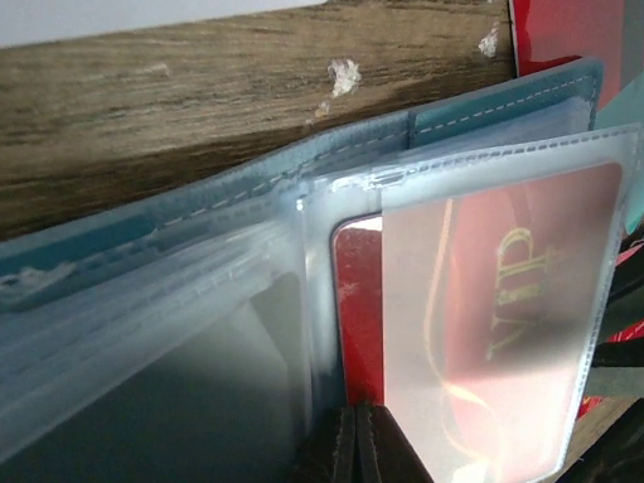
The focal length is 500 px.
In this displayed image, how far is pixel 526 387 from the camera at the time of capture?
105 millimetres

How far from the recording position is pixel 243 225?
66 millimetres

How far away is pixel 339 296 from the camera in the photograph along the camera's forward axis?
7.8cm

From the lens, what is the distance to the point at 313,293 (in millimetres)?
75

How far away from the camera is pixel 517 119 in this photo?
9.0 cm

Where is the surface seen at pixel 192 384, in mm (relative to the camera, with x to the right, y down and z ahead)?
(-18, 19, 68)

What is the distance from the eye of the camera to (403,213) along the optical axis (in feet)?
0.247

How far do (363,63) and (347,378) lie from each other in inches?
2.04

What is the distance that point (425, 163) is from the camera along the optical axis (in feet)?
0.242

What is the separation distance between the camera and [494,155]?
77 millimetres

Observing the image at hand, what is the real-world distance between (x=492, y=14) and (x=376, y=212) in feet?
0.139

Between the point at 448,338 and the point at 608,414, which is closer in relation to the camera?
the point at 448,338

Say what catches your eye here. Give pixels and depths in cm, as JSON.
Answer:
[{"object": "red card", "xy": [361, 313], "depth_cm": 8.1}]

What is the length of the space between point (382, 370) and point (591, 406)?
0.180 metres

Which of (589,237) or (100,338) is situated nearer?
(100,338)

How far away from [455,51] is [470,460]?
3.50 inches

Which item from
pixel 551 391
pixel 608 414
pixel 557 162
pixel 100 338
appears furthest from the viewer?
pixel 608 414

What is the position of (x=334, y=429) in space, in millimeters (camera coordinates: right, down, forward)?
(2, 31, 80)
